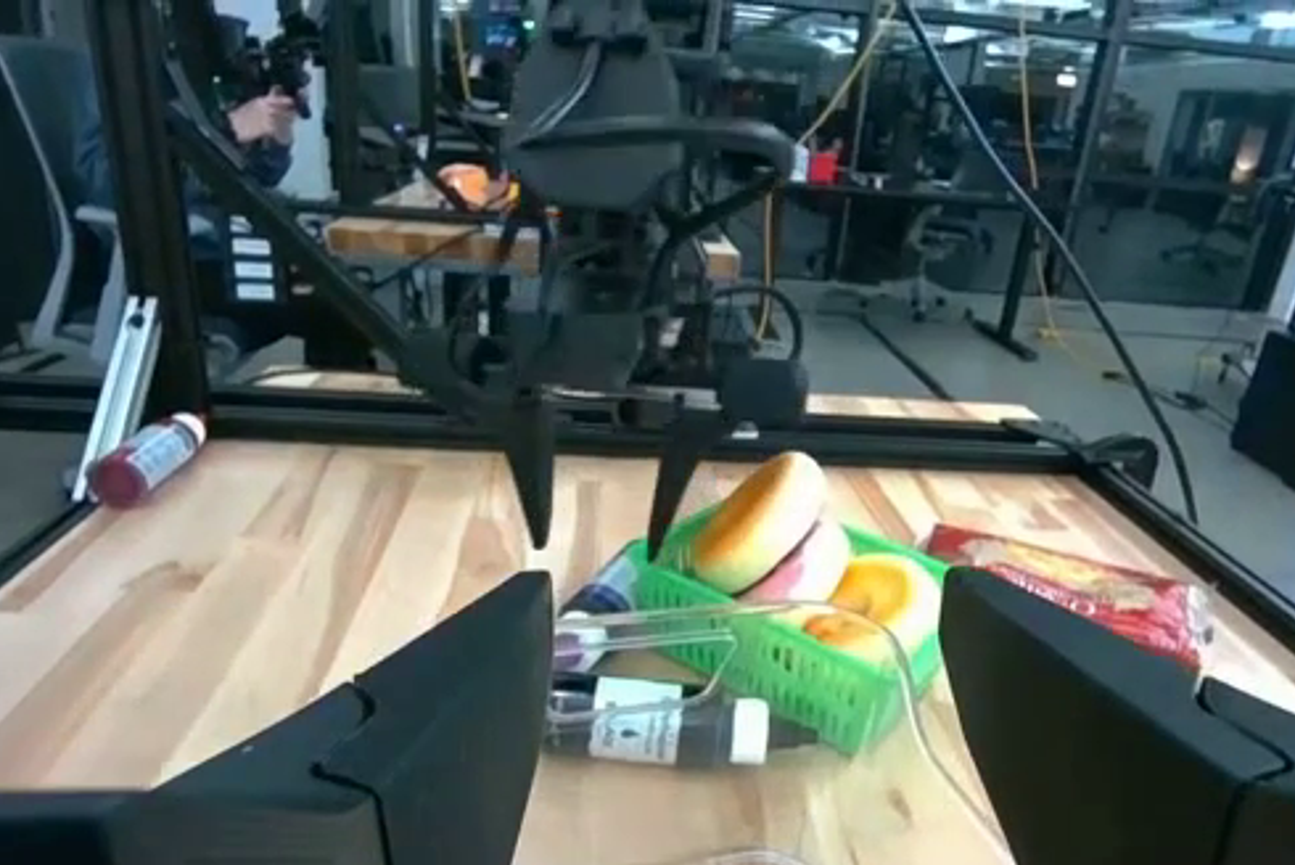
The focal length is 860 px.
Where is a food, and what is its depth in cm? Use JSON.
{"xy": [762, 519], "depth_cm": 41.8}
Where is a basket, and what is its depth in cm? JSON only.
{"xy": [833, 691], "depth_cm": 38.1}
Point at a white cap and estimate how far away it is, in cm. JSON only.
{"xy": [751, 712], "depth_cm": 36.9}
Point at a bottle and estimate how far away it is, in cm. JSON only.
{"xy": [165, 445], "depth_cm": 57.0}
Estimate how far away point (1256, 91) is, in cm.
445.3
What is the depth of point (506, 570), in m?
0.516
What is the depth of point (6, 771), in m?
0.341
